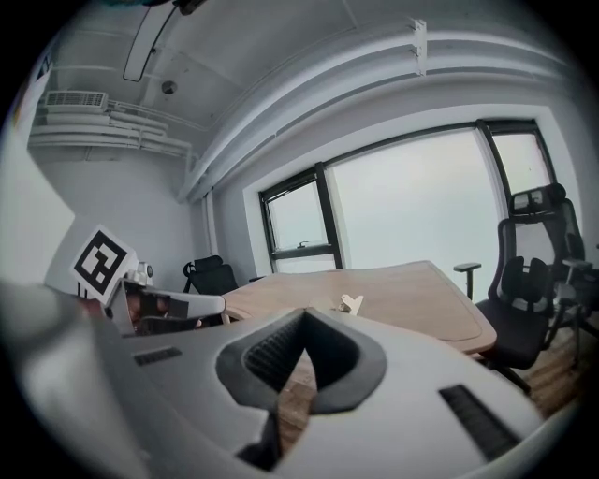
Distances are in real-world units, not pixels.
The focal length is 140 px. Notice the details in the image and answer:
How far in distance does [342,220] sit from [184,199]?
2.448m

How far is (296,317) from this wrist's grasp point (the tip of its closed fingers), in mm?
16

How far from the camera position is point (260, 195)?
1891 millimetres

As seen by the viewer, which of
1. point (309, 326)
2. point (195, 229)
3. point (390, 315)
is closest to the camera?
point (309, 326)

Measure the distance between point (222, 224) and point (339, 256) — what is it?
1791mm

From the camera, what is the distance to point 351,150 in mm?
1215

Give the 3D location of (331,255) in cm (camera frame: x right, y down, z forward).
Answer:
(30.9, 20.5, 146.7)

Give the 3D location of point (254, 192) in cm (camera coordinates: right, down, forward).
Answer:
(-66.5, -60.9, 182.9)

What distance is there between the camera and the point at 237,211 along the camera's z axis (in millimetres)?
1772

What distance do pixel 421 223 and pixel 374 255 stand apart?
1.720 feet

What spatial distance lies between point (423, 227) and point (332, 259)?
0.924 metres

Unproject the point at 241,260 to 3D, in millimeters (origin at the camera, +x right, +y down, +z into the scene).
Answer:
(-810, 321, 1784)

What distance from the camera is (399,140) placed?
38.77 inches

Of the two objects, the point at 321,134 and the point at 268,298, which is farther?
the point at 321,134

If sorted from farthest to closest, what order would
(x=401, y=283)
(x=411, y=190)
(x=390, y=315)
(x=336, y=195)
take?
1. (x=336, y=195)
2. (x=411, y=190)
3. (x=401, y=283)
4. (x=390, y=315)

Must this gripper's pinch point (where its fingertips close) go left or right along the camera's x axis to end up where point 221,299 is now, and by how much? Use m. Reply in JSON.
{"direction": "left", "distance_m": 0.102}

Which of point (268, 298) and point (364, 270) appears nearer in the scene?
point (268, 298)

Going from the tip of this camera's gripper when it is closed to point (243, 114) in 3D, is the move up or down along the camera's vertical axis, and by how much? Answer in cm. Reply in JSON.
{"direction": "up", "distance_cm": 97.8}

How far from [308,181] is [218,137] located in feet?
3.303

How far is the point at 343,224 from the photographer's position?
1420 mm

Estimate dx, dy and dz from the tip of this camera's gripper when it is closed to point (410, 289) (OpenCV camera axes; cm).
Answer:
(46.6, 17.3, 38.9)

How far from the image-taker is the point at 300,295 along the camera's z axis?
2.446 feet

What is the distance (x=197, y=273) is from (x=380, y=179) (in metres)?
2.124

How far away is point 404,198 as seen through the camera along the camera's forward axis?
1.080 meters

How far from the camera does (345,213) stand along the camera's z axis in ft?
4.573

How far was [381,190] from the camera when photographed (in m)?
1.185

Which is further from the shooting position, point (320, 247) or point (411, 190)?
point (320, 247)
